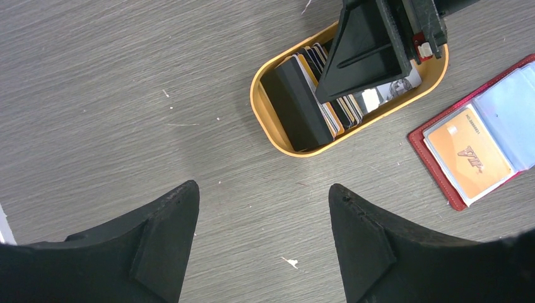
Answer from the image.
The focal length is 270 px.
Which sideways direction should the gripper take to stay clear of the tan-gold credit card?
left

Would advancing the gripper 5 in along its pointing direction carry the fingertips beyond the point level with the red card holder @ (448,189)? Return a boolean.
true

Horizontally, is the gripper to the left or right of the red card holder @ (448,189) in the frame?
left

